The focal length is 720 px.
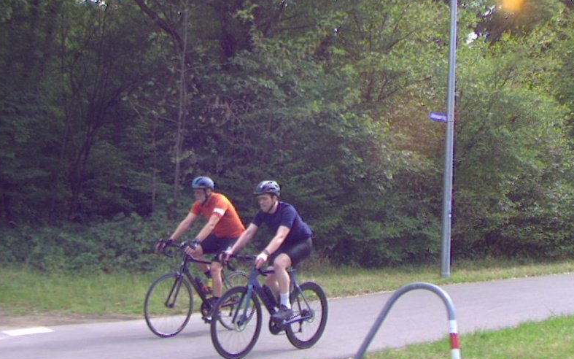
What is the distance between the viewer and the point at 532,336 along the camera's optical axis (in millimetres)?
8775

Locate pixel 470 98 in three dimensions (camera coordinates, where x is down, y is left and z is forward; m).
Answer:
(-1.85, -4.38, 18.43)

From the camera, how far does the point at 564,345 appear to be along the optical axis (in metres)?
8.44

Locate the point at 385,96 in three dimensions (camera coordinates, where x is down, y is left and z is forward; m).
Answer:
(-1.80, -2.18, 17.03)

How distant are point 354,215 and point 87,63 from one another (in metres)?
9.23

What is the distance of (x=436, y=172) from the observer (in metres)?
18.3

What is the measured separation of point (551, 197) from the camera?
66.3 feet

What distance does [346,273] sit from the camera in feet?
45.5

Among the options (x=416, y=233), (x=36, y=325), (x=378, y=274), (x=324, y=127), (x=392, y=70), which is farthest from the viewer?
(x=416, y=233)

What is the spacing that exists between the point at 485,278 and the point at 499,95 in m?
5.39

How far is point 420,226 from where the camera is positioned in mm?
16689

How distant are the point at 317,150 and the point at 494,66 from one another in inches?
229

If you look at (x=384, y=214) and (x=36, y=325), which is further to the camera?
(x=384, y=214)

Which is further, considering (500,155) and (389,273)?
(500,155)

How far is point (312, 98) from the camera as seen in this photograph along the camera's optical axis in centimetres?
1444

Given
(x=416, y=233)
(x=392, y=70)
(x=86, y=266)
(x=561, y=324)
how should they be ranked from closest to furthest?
(x=561, y=324) → (x=86, y=266) → (x=392, y=70) → (x=416, y=233)

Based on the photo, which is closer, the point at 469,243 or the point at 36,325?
the point at 36,325

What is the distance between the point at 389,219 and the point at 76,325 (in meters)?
9.68

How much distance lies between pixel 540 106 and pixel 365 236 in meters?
6.50

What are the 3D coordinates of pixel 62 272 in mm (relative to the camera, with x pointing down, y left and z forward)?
(1433, 3591, 11181)

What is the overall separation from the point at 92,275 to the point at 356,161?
21.0 ft

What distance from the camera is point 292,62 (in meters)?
13.1

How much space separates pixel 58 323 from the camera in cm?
810
